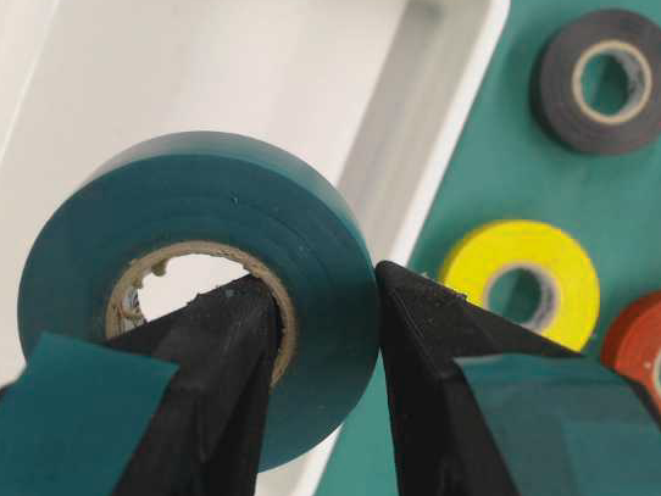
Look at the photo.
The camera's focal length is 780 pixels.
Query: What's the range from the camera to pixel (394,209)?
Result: 36.8 cm
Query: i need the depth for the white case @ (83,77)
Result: 37.1 cm
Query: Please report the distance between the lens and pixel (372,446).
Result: 39.6 cm
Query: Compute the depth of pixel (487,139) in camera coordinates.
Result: 38.8 cm
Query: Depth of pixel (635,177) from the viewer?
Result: 39.5 cm
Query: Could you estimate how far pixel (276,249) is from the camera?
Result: 14.4 cm
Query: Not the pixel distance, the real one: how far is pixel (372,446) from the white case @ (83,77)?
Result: 23.2 cm
